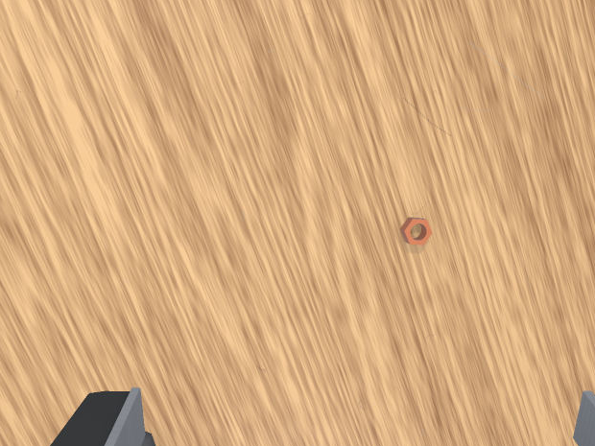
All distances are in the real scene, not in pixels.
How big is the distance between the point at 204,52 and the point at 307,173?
0.180ft

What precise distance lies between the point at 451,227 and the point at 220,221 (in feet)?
0.29

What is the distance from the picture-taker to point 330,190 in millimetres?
198

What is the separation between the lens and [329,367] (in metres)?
0.21

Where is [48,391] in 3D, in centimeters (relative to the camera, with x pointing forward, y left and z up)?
(19.1, 8.8, -6.0)

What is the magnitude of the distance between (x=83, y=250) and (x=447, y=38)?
151mm

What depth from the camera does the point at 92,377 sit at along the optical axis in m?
0.19

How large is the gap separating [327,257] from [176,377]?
71 millimetres

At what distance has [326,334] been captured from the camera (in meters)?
0.20

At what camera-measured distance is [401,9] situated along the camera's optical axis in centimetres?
19.3

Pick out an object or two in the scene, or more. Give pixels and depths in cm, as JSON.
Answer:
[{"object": "nut", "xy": [422, 235], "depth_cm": 20.3}]

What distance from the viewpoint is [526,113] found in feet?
0.68

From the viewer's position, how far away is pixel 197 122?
7.35 inches

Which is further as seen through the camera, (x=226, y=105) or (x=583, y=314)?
(x=583, y=314)

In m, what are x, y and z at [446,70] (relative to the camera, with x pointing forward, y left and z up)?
(0.198, -0.055, 0.056)

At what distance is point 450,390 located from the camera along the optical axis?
217 mm

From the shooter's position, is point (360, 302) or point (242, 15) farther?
point (360, 302)
